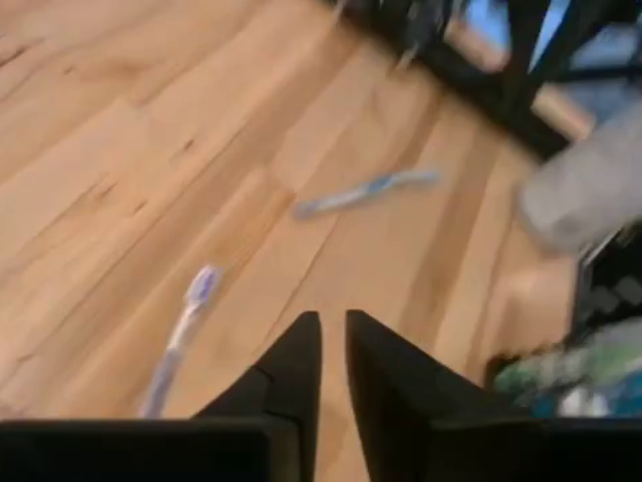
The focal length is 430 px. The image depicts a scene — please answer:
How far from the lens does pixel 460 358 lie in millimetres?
399

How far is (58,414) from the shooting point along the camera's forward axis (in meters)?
0.251

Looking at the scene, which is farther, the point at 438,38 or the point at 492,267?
the point at 438,38

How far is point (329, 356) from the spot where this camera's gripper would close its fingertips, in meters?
0.246

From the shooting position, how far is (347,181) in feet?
1.429

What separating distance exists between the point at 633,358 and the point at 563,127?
43.2 centimetres

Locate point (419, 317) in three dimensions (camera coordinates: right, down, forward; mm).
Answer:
(89, 70, 399)

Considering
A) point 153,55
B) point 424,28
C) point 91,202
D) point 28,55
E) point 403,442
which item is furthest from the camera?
point 424,28

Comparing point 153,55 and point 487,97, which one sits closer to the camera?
point 153,55

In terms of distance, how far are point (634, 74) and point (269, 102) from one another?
39.7 cm

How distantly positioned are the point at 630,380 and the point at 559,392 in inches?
1.83

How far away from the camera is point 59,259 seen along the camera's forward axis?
0.289 m

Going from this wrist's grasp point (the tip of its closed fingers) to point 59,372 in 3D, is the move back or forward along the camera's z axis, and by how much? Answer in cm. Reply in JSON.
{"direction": "forward", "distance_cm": 15.1}

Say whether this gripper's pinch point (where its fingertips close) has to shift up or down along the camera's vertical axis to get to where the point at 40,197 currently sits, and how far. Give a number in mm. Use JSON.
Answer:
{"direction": "up", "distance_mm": 52}

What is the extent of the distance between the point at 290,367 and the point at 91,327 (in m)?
0.258

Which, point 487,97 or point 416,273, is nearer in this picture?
point 416,273

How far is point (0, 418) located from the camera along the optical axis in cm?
23.8

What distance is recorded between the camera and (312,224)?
39.4 cm

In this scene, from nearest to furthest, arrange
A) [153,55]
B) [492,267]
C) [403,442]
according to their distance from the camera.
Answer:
1. [403,442]
2. [153,55]
3. [492,267]

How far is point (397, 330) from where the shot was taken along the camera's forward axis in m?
0.383

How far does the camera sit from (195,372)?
295 mm

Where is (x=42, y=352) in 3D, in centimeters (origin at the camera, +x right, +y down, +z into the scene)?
(-17.6, 7.0, 26.1)

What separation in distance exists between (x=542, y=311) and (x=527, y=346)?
53 millimetres

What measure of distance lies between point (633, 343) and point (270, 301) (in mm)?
264

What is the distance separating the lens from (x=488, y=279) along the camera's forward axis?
0.459 meters

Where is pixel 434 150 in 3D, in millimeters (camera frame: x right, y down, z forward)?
(131, -105, 515)

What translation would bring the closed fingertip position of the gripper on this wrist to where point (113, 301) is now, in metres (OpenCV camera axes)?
(-0.149, 0.022, 0.182)
